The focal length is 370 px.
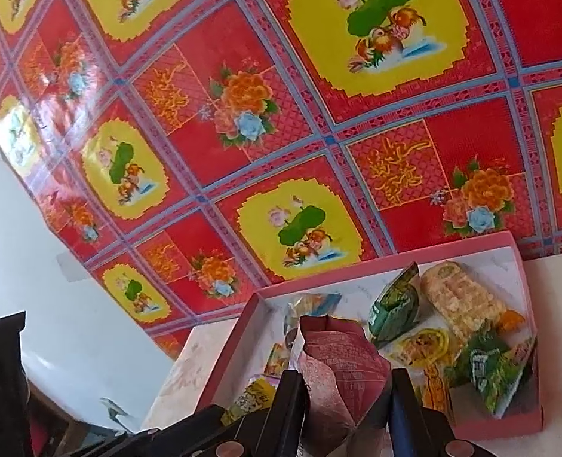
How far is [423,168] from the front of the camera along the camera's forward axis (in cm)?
27.3

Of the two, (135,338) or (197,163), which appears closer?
(197,163)

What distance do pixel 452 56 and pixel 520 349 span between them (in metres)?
0.20

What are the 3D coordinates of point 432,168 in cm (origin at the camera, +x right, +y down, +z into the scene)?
(11.7, -5.0, 27.1)

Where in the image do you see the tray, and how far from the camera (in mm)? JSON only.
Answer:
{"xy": [501, 424], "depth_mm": 153}

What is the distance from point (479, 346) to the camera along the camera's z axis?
0.626ft

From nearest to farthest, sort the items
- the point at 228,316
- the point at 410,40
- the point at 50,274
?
the point at 410,40 < the point at 228,316 < the point at 50,274

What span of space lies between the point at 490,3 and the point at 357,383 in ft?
0.80

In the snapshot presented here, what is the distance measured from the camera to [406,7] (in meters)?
0.21

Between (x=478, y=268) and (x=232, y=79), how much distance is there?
26.5 centimetres

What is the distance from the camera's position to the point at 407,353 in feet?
0.79

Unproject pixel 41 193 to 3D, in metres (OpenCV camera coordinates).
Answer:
(-0.352, -0.064, 0.453)

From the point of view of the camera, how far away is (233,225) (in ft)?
1.23

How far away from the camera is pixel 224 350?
0.36m

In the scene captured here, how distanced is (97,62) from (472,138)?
13.61 inches

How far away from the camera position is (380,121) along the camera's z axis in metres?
0.27

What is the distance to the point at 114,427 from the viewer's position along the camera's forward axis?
3.929ft

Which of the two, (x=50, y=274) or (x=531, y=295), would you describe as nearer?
(x=531, y=295)
